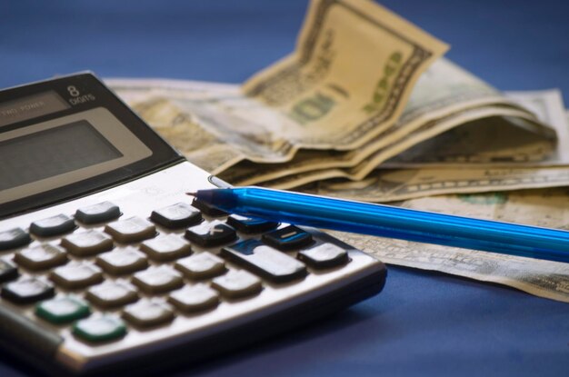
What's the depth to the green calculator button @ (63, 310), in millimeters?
382 mm
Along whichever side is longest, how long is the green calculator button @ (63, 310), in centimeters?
1.4 cm
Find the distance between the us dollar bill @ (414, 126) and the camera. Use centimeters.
55.9 cm
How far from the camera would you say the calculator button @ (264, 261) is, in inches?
16.1 in
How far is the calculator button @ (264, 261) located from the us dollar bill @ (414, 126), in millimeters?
165 mm
